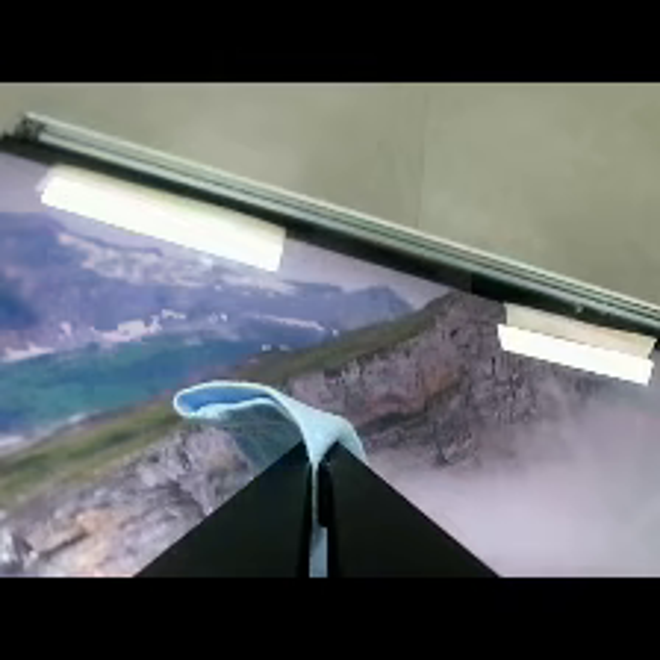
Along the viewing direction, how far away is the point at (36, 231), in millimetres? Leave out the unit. 850
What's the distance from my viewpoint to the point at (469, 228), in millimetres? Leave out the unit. 1003
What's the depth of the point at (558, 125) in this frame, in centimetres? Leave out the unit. 87.1
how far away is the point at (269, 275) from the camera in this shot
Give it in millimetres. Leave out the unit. 906
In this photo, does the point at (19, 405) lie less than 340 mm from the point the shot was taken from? nope
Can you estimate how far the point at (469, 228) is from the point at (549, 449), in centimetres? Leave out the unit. 33.1
